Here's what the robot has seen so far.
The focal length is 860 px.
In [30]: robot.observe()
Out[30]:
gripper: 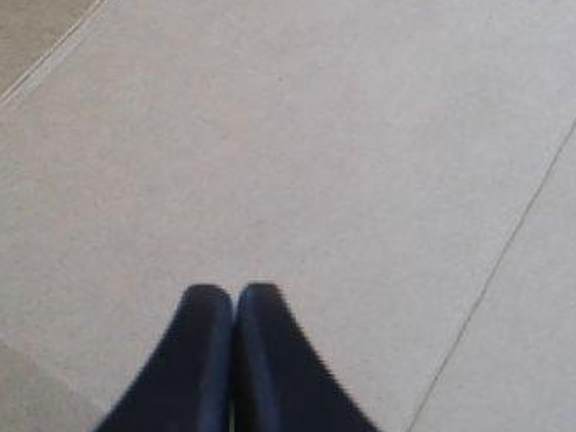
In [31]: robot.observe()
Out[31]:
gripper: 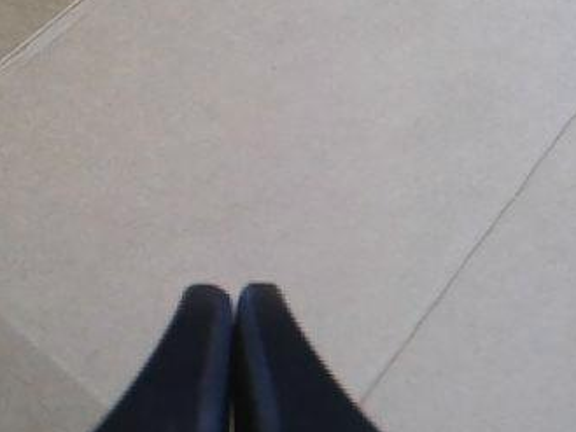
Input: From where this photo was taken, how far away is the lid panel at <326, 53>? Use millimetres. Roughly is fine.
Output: About 337 millimetres.
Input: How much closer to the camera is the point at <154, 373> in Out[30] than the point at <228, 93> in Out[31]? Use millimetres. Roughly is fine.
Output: 231 millimetres.
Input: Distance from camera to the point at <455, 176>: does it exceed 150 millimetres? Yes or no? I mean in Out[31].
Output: Yes.
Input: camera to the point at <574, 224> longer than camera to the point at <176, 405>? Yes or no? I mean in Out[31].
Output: Yes.
